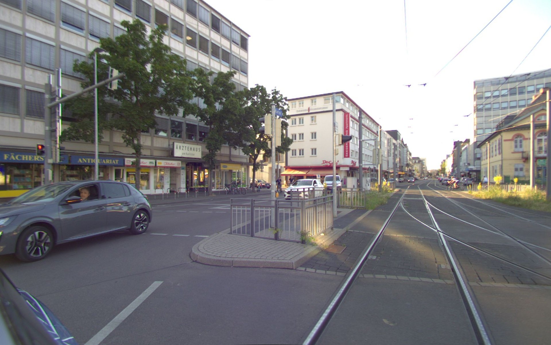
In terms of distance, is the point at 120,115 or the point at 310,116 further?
the point at 310,116

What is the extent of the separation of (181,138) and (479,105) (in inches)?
3264

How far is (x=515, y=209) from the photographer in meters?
14.7

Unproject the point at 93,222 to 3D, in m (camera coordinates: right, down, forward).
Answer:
(-3.88, 1.07, 6.23)

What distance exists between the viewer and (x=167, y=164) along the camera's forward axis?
2429 cm

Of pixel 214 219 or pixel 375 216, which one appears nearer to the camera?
pixel 214 219

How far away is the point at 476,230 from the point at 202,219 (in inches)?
355

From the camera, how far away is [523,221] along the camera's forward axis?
1054cm

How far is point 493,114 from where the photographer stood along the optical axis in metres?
75.6

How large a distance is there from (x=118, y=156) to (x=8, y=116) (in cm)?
613

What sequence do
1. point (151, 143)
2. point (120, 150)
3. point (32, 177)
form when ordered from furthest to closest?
point (151, 143), point (120, 150), point (32, 177)

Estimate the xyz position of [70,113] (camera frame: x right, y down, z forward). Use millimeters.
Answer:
(-12270, -3475, 17518)

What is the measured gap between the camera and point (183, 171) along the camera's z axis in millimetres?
27789

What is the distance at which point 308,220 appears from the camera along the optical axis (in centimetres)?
1029

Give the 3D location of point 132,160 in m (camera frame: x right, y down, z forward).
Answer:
(-10.61, -0.81, 21.90)

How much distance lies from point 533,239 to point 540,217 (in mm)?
6141

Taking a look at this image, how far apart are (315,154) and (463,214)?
129 ft

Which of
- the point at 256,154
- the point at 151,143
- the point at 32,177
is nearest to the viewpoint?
the point at 32,177

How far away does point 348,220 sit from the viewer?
10.4 m

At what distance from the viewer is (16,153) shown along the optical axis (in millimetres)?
15646

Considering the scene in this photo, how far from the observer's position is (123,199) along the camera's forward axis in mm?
7201

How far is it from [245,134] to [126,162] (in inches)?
392

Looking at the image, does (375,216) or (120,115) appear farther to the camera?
(120,115)
